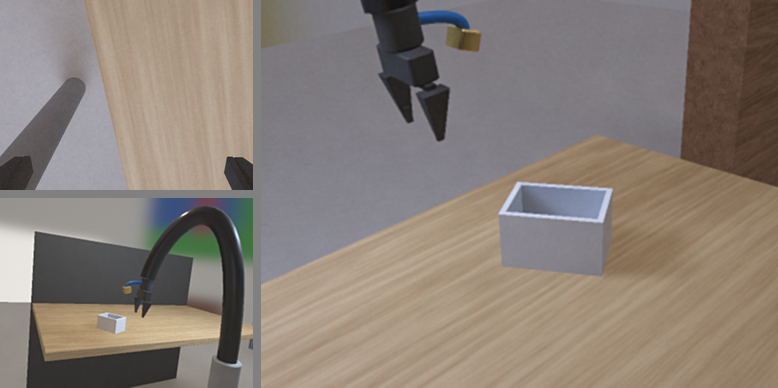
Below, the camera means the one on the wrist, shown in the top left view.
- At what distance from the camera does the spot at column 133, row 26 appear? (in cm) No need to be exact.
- 19 cm
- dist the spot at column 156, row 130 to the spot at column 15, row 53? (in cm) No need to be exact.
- 88 cm
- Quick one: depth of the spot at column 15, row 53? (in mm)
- 946 mm
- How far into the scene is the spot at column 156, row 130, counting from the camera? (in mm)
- 216 mm
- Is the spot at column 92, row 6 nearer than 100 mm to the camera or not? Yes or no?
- No
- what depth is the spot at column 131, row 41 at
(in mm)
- 191 mm
